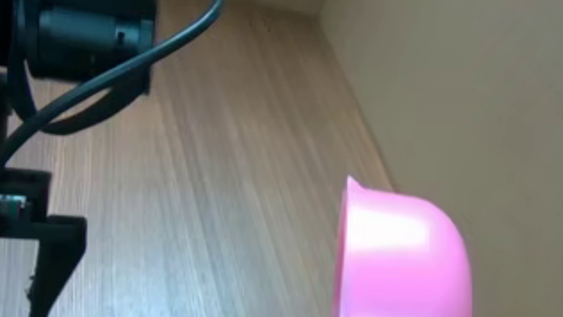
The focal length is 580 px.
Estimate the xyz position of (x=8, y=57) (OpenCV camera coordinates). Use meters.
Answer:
(-0.136, -0.050, 0.315)

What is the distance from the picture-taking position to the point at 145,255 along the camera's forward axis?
0.513 meters

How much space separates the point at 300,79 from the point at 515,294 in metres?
0.446

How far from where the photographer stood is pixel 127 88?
308 mm

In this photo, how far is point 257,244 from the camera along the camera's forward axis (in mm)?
561

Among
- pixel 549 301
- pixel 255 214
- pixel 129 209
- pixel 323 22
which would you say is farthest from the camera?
pixel 323 22

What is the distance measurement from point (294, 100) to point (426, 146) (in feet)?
0.668

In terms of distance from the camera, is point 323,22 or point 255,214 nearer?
point 255,214

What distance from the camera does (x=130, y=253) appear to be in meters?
0.510

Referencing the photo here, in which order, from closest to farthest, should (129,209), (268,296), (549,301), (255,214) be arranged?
(549,301) < (268,296) < (129,209) < (255,214)

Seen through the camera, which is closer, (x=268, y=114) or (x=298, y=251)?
(x=298, y=251)

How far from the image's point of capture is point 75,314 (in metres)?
0.453

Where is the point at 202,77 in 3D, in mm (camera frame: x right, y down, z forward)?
(-96, -99, 752)

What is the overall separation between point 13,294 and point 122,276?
0.079 metres

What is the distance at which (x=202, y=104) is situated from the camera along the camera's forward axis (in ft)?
2.326

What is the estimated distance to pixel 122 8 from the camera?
30.5 centimetres

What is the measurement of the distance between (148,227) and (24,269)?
10.9 cm

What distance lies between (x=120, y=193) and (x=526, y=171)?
14.72 inches

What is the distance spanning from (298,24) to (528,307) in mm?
618

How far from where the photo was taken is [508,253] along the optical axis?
0.501 m

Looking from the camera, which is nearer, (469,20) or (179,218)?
(179,218)

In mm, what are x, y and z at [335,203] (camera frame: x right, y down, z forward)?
(62, 51, 640)

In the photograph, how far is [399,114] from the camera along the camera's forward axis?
70.6cm
